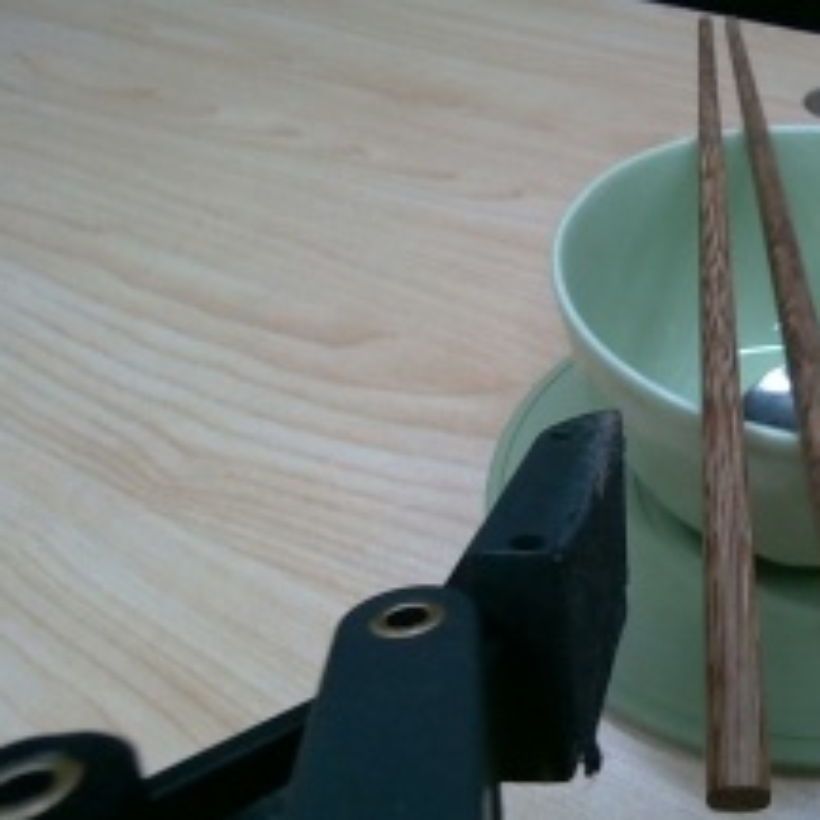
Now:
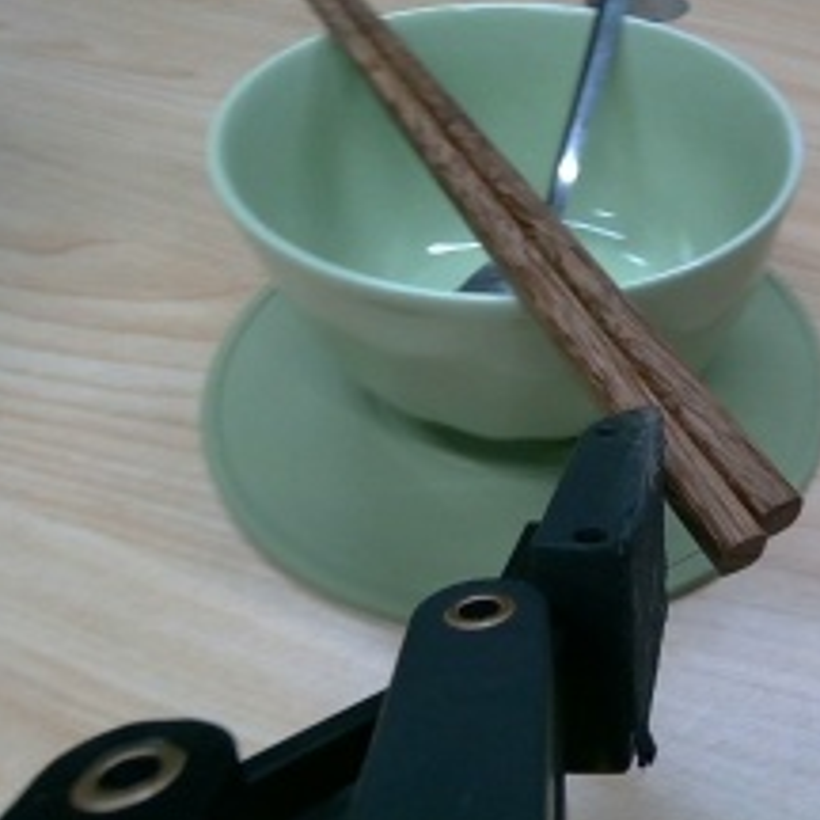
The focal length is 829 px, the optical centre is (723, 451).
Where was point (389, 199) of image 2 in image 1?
[669, 310]
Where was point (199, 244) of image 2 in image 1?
[469, 340]
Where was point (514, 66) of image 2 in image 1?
[795, 185]
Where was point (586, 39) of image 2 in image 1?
out of view
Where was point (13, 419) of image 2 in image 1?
[317, 506]
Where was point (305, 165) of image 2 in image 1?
[609, 281]
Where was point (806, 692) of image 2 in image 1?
out of view
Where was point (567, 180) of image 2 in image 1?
out of view
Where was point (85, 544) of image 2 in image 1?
hidden
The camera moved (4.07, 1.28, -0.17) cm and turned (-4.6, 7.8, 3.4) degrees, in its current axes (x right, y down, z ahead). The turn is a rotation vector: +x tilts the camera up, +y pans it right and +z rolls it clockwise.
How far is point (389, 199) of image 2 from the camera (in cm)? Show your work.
Match in image 1: (669, 310)
Lens distortion: small
Without the rotation = (669, 310) rotated by (4.6, -7.8, -3.4) degrees = (541, 244)
Parallax in x = 541 - 389 = 152 px
Pixels from centre = 541 - 723 = -182 px
Depth = (focal length * move right - pixels from centre * move ahead) / parallax = (829 * 4.07 - (-182) * (-0.17)) / 152 = (3374.03 - 30.94) / 152 = 3343.09 / 152 = 22.0 cm
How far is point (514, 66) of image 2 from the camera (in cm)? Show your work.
Match in image 1: (795, 185)
Lens distortion: small
Without the rotation = (795, 185) rotated by (4.6, -7.8, -3.4) degrees = (664, 109)
Parallax in x = 664 - 514 = 150 px
Pixels from centre = 664 - 723 = -59 px
Depth = (focal length * move right - pixels from centre * move ahead) / parallax = (829 * 4.07 - (-59) * (-0.17)) / 150 = (3374.03 - 10.03) / 150 = 3364 / 150 = 22.4 cm
